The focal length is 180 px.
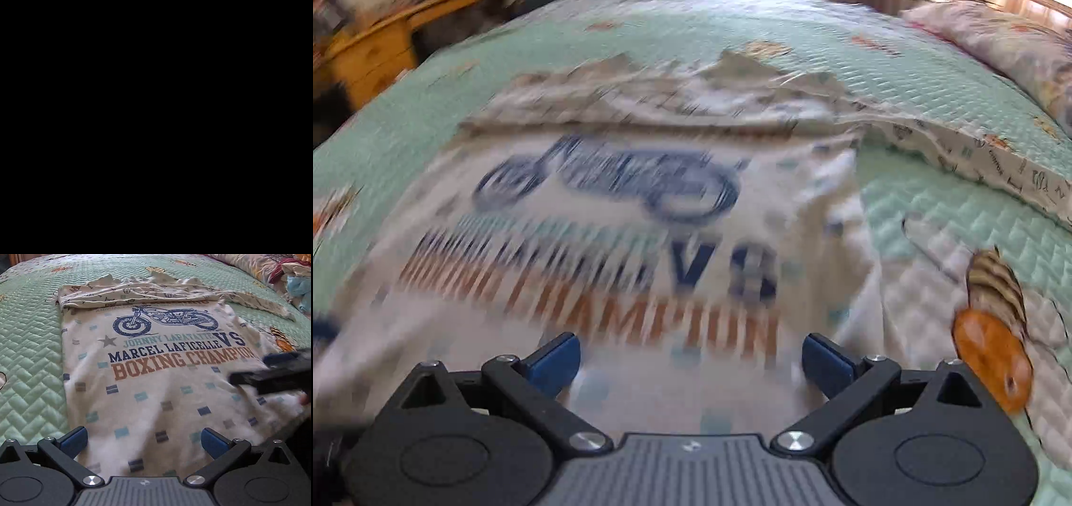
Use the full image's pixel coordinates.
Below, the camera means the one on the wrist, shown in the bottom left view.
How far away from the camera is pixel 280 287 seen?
2.187 ft

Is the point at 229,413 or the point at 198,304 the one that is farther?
the point at 198,304

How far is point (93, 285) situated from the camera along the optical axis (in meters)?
0.373

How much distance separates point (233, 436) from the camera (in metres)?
0.155

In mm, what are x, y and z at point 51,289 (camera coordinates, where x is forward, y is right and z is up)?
(380, -282, 257)

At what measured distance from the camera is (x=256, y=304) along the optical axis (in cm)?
42.2

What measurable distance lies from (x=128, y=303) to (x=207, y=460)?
285 millimetres

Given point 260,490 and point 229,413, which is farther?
point 229,413

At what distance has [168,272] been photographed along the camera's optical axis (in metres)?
0.527

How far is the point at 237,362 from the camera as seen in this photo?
0.759 feet

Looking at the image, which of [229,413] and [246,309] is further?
[246,309]

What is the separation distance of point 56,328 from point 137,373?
0.547 feet

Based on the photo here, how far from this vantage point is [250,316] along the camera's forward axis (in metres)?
0.357

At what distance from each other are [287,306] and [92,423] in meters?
0.817

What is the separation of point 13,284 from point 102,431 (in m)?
0.776

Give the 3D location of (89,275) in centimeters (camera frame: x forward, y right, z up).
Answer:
(46.0, -20.1, 33.3)

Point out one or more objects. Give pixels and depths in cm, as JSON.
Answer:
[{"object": "shirt", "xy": [154, 370], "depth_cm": 19.8}, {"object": "quilt", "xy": [12, 319], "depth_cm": 27.0}]

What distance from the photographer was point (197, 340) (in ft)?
0.822
